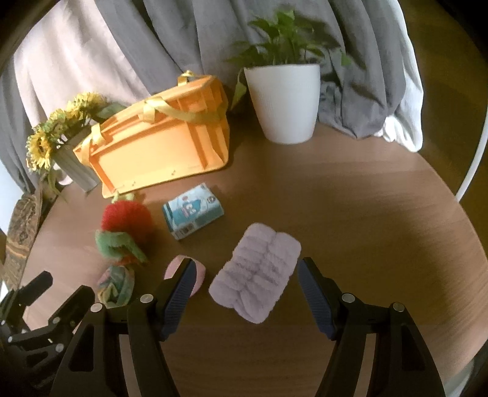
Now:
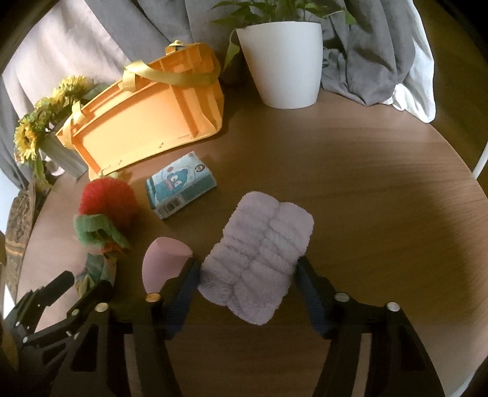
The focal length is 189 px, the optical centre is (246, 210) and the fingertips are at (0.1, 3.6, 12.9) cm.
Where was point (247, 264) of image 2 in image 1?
[250, 276]
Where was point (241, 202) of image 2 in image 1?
[246, 231]
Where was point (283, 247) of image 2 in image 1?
[277, 265]
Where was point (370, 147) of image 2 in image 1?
[359, 179]
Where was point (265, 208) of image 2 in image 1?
[265, 236]
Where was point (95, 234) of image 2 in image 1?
[116, 249]
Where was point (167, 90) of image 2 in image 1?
[183, 125]
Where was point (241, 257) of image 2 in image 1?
[246, 272]
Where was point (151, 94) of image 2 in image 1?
[168, 127]
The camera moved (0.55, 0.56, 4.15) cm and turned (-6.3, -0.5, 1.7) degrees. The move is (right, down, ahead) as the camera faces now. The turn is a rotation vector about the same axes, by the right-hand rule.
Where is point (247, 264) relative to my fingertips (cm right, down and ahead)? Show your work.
Match in image 1: (250, 276)
Lens distortion: too large to triangulate
Depth by eye ≈ 10.9 cm
Right of the camera = (x - centre x) × depth / focal length = (247 - 246) × 10.9 / 189 = 0.1 cm
Down from the camera = (y - centre y) × depth / focal length = (264 - 210) × 10.9 / 189 = 3.1 cm
From the fingertips = (right, down, depth) - fingertips = (0.1, 3.1, 10.9) - (0.1, 3.6, 12.9) = (0.0, -0.5, -2.0) cm
Would closing now pinch that exact spot? yes
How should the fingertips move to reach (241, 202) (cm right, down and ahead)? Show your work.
Match in image 1: (246, 231)
Lens distortion: small
Corrected for the turn = (246, 231) rotated by (6.3, 0.5, -1.7) degrees = (248, 210)
Disparity in y = 210 - 202 = 8 px, too small to triangulate
Depth by eye ≈ 12.9 cm
Right of the camera = (x - centre x) × depth / focal length = (241 - 246) × 12.9 / 189 = -0.3 cm
Down from the camera = (y - centre y) × depth / focal length = (202 - 210) × 12.9 / 189 = -0.5 cm
From the fingertips = (right, down, depth) - fingertips = (-0.3, -0.5, 12.9) - (0.1, 3.6, 12.9) = (-0.4, -4.1, 0.0) cm
Would closing now pinch that exact spot? no
